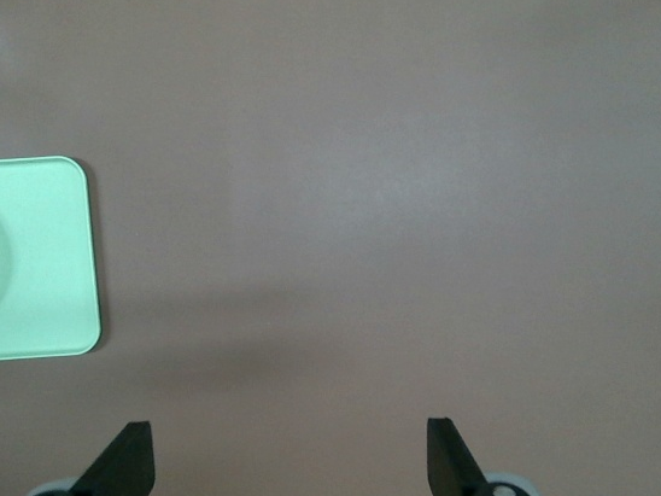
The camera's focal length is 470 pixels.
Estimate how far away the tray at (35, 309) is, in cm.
62.8
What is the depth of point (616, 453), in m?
0.647
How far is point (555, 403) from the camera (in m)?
0.642
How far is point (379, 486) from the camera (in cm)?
64.6
